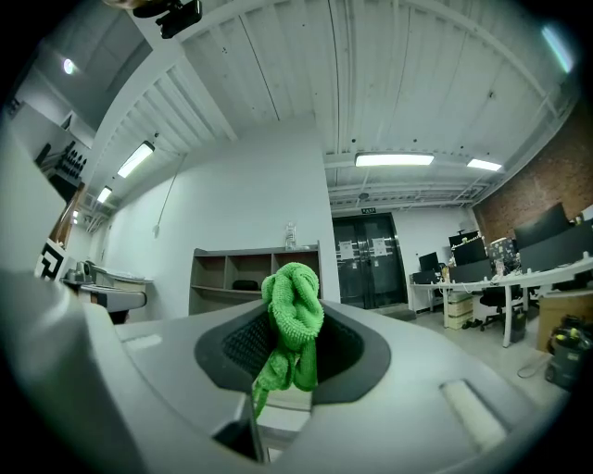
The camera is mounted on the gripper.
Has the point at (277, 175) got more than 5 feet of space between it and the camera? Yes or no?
no
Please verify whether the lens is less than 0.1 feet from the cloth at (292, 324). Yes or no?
no
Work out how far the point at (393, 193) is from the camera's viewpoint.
around 9.4 feet
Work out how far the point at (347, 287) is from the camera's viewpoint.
around 10.2 feet
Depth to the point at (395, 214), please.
around 10.9 feet
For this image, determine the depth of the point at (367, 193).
around 7.9 feet
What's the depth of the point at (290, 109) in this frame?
around 4.3 feet
